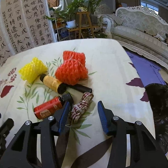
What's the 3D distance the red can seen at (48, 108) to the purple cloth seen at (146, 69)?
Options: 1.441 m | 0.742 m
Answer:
1.441 m
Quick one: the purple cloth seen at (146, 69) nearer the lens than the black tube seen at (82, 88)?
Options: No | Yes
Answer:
No
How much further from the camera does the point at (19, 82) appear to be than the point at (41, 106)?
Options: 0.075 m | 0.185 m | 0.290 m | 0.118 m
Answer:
0.075 m
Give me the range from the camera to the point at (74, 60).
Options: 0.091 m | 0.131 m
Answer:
0.131 m
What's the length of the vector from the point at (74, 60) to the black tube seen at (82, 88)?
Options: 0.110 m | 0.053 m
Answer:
0.053 m
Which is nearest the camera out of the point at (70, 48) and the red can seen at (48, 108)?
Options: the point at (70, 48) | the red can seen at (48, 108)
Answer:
the red can seen at (48, 108)
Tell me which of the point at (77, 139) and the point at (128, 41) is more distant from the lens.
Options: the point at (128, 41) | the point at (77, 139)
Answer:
the point at (128, 41)
